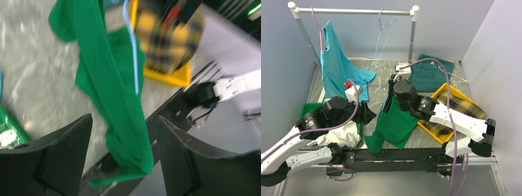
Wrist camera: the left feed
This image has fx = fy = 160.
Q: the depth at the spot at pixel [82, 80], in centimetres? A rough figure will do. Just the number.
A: 40
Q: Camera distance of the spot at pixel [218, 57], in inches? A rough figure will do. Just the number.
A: 29
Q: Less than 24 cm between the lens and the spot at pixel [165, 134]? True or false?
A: true
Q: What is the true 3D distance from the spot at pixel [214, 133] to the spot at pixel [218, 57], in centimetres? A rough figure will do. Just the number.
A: 35
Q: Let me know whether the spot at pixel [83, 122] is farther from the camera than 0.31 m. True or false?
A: false
